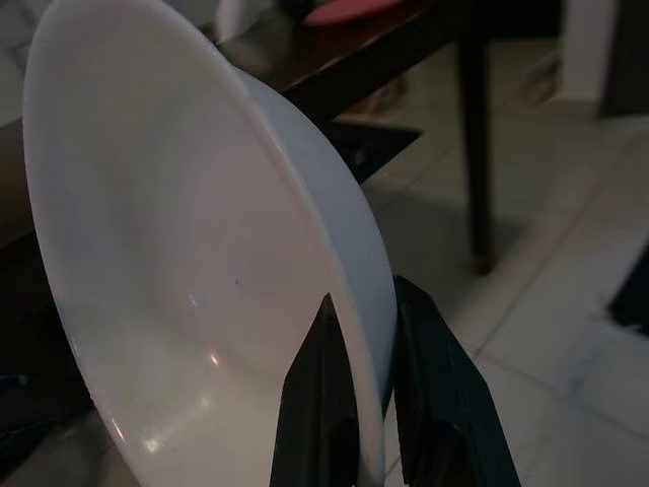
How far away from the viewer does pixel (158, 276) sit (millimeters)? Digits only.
165
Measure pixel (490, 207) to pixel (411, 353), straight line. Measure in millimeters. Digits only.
880
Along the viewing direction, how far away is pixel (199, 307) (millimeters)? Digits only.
160
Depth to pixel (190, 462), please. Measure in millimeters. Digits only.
151
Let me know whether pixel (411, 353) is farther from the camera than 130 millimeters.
no
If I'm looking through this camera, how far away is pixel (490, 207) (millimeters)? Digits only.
882
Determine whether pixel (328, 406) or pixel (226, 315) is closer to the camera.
pixel (328, 406)
